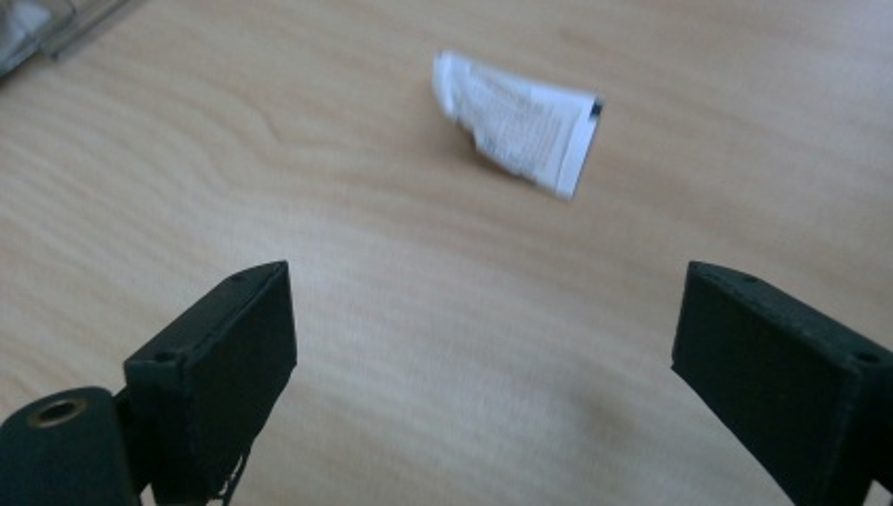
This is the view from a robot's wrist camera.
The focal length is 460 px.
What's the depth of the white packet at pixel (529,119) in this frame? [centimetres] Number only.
16.8
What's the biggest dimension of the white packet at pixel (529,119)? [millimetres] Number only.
55
